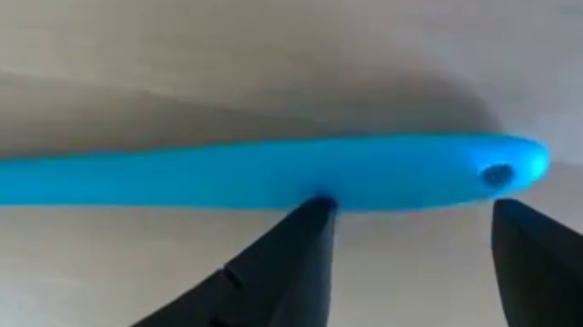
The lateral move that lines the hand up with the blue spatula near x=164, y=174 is 4.9 cm left.
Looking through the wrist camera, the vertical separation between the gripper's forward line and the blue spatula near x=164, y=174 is 1.1 cm up.
